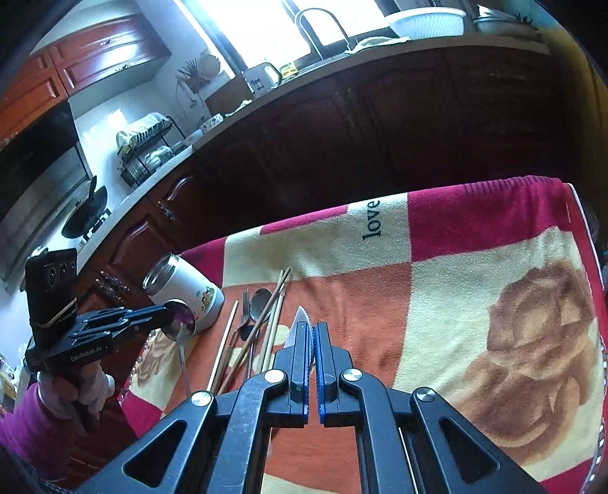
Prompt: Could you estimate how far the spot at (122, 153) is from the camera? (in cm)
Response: 101.1 centimeters.

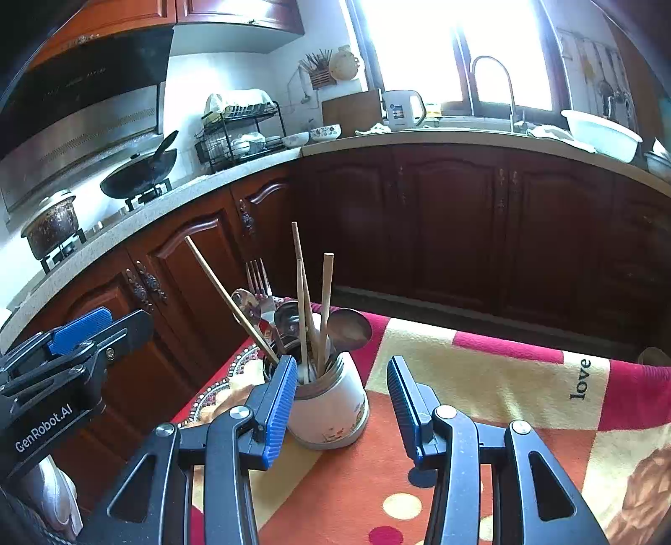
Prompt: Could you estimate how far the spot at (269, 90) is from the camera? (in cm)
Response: 130.6 centimeters.

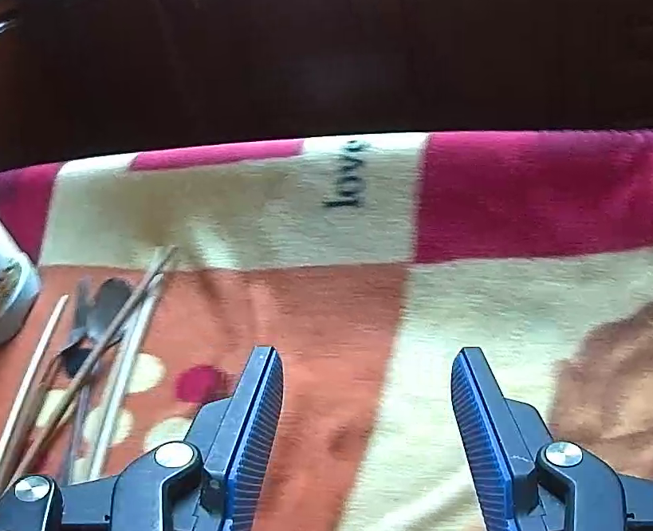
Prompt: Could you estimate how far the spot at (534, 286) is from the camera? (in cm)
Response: 27.9 centimeters.

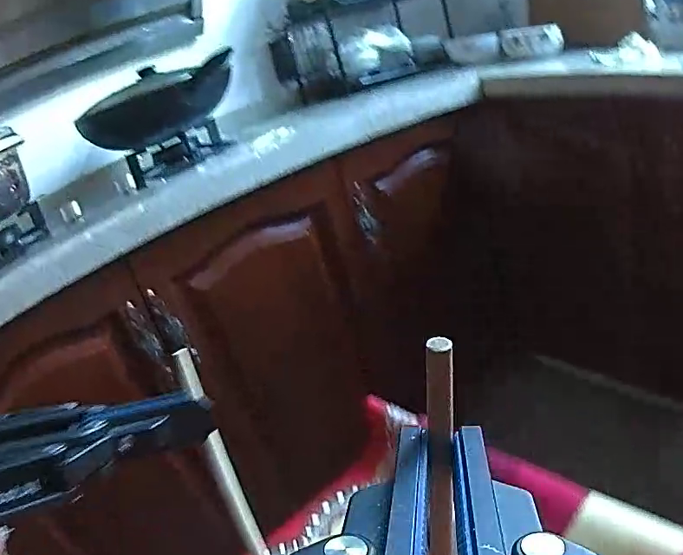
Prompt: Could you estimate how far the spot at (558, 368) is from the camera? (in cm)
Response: 131.2 centimeters.

